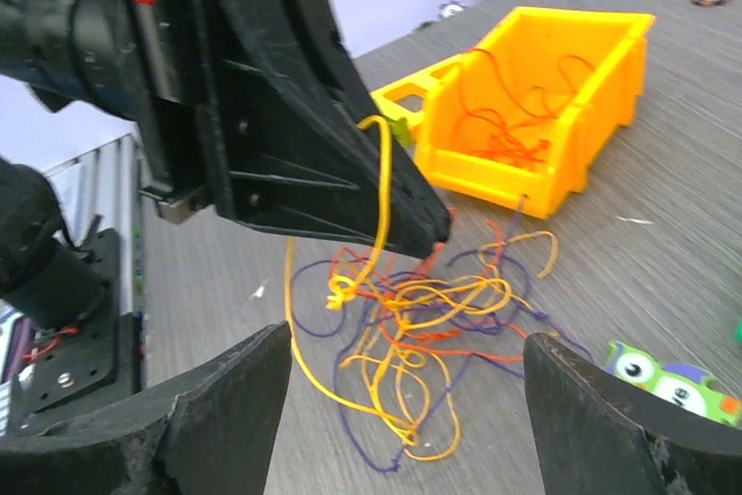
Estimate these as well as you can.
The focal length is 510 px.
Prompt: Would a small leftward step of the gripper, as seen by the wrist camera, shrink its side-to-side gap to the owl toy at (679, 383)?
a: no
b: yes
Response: a

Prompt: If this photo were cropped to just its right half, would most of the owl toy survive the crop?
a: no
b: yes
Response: b

